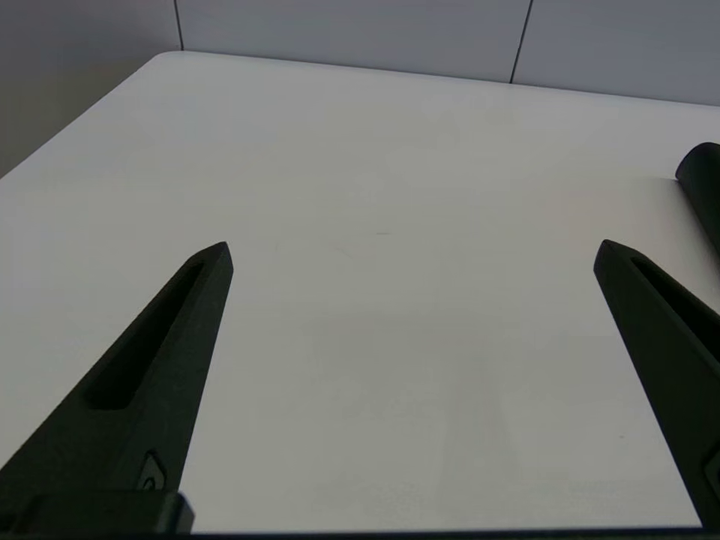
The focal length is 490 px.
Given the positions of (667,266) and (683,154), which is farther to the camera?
(683,154)

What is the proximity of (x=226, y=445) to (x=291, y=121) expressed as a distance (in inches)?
14.05

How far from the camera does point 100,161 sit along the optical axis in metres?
0.41

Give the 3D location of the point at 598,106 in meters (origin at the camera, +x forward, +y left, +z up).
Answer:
(0.590, -0.299, 0.204)

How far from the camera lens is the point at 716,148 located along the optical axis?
41.4 centimetres

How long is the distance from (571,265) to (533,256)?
27 mm

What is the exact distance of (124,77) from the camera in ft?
2.11

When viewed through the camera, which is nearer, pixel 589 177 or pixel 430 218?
pixel 430 218

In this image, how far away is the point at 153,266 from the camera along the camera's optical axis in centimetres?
30.7

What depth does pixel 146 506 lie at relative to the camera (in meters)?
0.05

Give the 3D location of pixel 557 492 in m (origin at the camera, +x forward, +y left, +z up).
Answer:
(0.202, -0.085, -0.096)

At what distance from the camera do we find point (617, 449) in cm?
22.1

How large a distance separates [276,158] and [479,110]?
0.852 ft

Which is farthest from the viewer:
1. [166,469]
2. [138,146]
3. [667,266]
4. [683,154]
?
[683,154]

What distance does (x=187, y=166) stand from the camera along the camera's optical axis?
0.41m

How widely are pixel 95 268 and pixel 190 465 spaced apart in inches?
6.20

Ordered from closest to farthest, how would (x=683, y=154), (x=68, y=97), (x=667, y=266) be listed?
(x=667, y=266)
(x=683, y=154)
(x=68, y=97)

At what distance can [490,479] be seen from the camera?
0.674 feet

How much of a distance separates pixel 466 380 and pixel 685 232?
0.26 m

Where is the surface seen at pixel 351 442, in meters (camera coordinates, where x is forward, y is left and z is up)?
(0.215, 0.004, -0.077)

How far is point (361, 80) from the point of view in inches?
23.42

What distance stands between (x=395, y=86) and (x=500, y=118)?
0.442ft

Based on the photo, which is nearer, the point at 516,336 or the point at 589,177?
the point at 516,336
